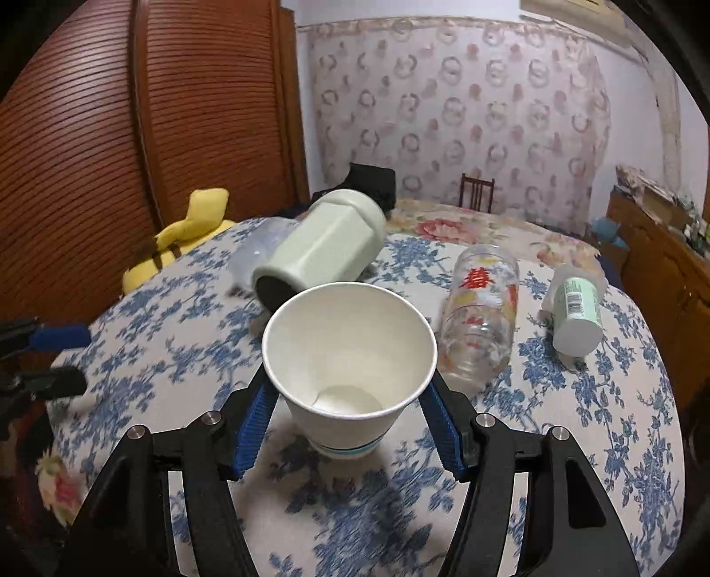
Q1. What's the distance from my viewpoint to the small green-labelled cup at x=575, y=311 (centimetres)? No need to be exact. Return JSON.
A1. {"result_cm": 16}

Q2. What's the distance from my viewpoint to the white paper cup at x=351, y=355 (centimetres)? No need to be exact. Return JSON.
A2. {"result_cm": 14}

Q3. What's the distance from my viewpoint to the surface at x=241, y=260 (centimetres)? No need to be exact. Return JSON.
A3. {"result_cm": 27}

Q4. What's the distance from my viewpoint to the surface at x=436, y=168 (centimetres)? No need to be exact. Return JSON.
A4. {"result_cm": 177}

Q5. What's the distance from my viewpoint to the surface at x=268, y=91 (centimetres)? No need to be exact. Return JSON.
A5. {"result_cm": 94}

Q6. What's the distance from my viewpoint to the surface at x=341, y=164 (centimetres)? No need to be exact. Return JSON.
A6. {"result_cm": 207}

